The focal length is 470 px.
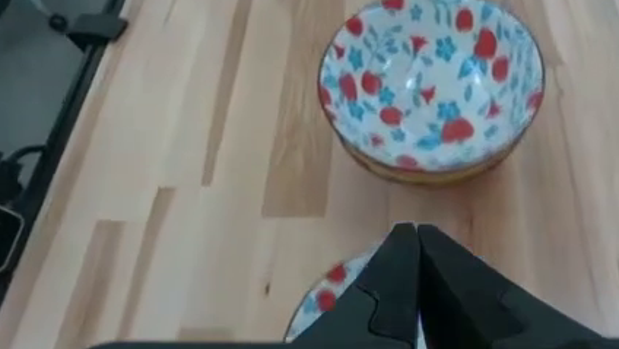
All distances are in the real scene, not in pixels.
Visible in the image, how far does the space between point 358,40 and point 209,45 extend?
0.20m

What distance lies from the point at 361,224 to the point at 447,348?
23.9 centimetres

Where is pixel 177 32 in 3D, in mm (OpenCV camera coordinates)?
(-121, -132, 456)

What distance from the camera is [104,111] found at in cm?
43.1

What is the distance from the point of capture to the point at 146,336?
32.3 cm

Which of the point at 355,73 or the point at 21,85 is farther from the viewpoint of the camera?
the point at 21,85

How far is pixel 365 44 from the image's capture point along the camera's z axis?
0.28m

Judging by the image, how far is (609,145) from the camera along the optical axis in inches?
11.39

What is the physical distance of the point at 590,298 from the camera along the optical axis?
0.25 m

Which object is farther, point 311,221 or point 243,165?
point 243,165

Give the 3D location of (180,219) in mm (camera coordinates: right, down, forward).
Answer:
(-91, 32, 358)

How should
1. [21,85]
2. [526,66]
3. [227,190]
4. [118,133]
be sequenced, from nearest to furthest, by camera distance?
1. [526,66]
2. [227,190]
3. [118,133]
4. [21,85]

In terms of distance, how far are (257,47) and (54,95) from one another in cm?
154.7

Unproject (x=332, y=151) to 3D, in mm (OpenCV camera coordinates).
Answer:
(17, -17, 348)

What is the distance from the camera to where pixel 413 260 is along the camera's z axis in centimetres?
8.4

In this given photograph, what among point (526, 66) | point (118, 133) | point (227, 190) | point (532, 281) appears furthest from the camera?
point (118, 133)

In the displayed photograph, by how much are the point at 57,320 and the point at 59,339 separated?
0.53 inches

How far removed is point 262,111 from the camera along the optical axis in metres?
0.38

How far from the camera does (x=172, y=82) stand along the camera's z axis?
42.6 cm

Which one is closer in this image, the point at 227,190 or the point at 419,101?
the point at 419,101

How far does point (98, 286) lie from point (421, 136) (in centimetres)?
24.5

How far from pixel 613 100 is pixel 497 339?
1.040ft

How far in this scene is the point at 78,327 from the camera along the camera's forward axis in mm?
340
